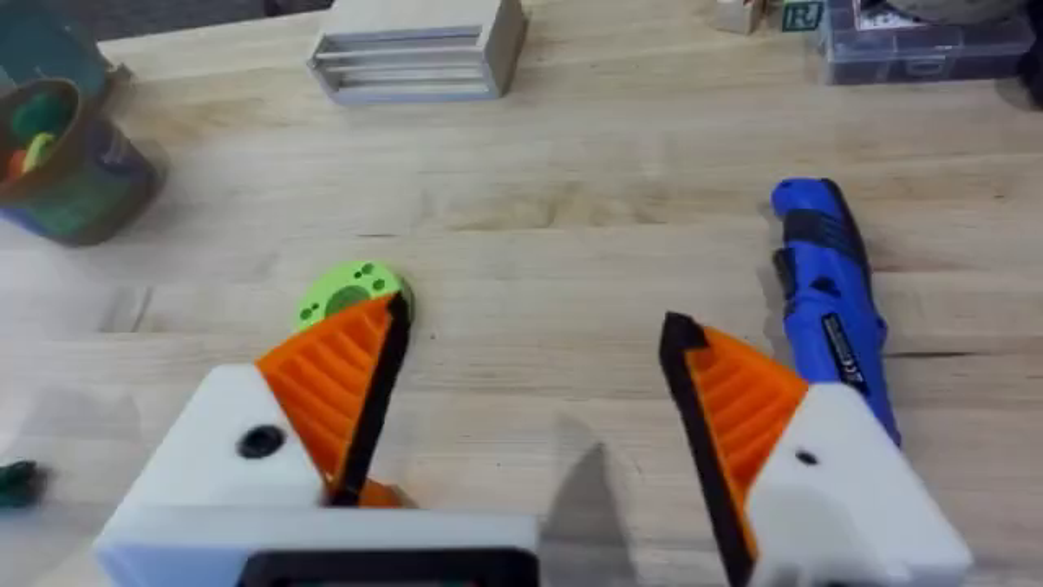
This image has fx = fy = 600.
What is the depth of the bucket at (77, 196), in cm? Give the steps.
Real size ~ 14.2 cm
Edges: (78, 92), (78, 245)
Apparent size = 245 - 92 = 153 px
Depth = focal length * real size / apparent size = 600 * 14.2 / 153 = 55.7 cm
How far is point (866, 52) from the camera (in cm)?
44.1
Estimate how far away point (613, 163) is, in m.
0.486
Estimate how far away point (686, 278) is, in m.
0.423
